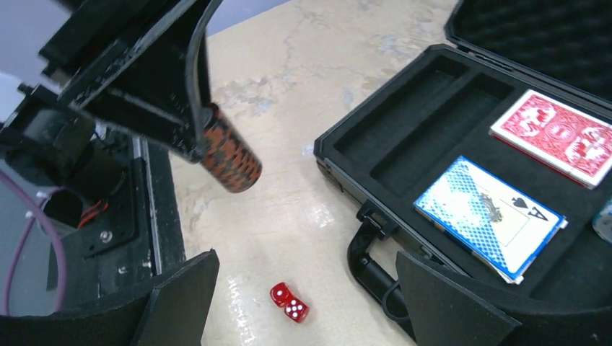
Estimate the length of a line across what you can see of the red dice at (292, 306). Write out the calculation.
Actual size ≈ 4.0 cm
Edges: (274, 287), (304, 318)
Size in pixels = √((304 − 274)² + (318 − 287)²) = 43 px
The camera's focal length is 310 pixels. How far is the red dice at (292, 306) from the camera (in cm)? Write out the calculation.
Depth = focal length × actual size ÷ size in pixels = 310 × 4.0 ÷ 43 = 28.8 cm
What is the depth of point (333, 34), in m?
0.504
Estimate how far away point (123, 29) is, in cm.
14.6
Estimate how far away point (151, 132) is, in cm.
19.3
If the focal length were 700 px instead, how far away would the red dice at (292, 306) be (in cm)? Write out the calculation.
Depth = focal length × actual size ÷ size in pixels = 700 × 4.0 ÷ 43 = 65.1 cm
